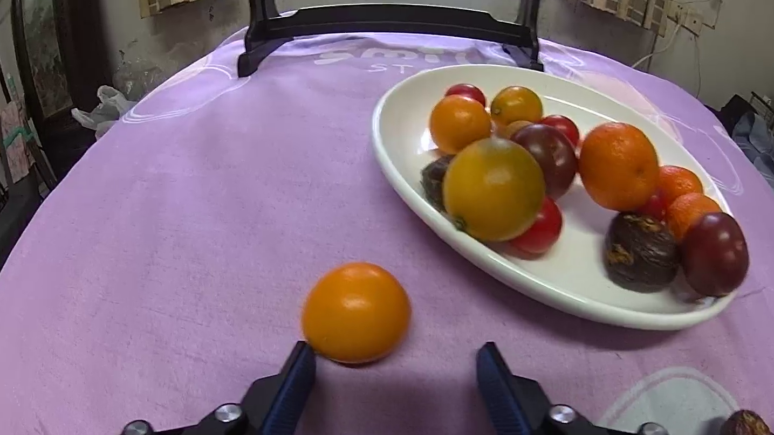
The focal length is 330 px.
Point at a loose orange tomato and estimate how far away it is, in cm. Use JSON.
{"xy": [355, 312], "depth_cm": 10.3}
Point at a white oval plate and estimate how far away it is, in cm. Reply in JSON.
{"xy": [401, 139], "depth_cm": 18.3}
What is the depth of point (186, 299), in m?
0.13
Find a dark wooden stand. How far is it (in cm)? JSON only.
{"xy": [389, 19], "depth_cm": 32.5}
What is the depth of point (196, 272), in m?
0.14
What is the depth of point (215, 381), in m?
0.11
